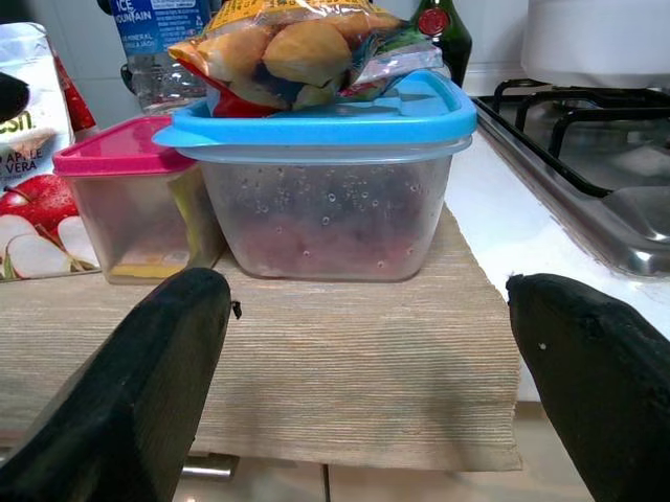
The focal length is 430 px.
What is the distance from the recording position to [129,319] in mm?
70

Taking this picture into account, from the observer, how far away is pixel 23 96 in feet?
0.656

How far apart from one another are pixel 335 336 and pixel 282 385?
0.096ft

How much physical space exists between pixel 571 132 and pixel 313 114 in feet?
0.932

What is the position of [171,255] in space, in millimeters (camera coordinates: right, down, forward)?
(-77, 5, 203)

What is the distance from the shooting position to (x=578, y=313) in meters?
0.075

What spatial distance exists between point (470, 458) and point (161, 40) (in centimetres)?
29.7

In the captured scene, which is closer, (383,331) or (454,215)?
(383,331)

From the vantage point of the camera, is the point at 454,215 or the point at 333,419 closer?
the point at 333,419

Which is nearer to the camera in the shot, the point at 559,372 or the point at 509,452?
the point at 559,372

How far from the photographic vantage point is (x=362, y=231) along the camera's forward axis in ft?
0.591

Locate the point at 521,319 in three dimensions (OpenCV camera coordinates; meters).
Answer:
(0.043, 0.017, 0.095)

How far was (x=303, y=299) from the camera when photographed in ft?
0.594

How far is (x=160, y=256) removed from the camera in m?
0.202

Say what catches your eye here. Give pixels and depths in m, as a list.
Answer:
- blue-lidded tub (330,209): 0.176 m

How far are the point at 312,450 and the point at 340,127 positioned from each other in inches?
5.14

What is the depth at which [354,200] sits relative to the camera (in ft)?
0.564

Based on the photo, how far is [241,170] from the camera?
0.545 feet
